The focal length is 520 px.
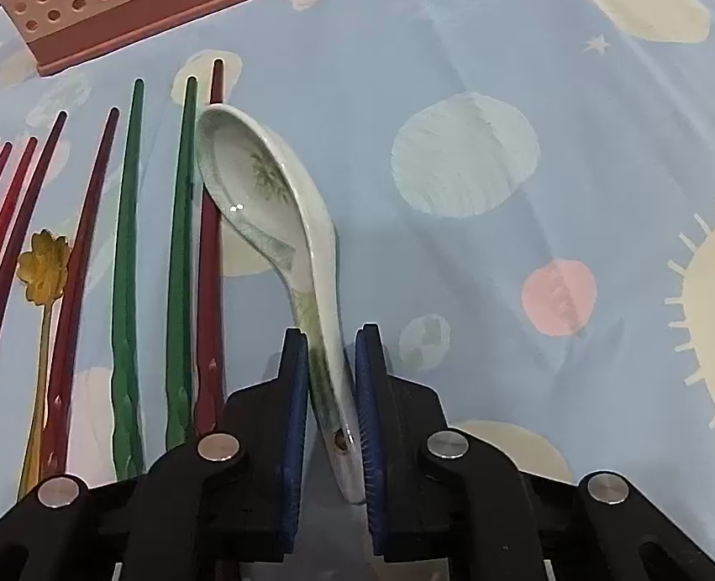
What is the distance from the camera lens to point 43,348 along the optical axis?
15.8cm

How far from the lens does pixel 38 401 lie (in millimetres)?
147

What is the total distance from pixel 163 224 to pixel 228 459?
0.384ft

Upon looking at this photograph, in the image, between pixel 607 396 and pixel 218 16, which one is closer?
pixel 607 396

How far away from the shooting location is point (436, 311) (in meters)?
0.131

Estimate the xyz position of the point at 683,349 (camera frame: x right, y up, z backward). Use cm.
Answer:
(7.9, -1.7, -10.8)

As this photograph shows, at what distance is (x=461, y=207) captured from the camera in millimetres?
143

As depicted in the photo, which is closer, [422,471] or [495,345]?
[422,471]

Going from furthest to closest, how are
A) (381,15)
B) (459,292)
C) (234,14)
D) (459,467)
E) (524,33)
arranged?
(234,14) → (381,15) → (524,33) → (459,292) → (459,467)

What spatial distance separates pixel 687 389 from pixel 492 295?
0.056 metres

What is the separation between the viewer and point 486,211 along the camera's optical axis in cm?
14.1

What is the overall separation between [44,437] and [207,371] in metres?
0.061

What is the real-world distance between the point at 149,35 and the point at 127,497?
258 millimetres

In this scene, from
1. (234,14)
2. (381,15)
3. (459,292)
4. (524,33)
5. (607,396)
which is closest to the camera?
(607,396)

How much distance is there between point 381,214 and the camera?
149 millimetres

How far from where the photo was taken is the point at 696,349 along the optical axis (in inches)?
4.23

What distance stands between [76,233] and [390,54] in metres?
0.140

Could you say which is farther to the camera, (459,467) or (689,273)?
(689,273)

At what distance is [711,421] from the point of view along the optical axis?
0.099 meters

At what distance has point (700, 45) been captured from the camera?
15.0 cm

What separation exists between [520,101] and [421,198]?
5.0cm

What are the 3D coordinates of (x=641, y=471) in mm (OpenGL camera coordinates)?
(63, -42, -99)

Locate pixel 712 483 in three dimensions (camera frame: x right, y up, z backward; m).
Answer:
(0.080, -0.047, -0.092)
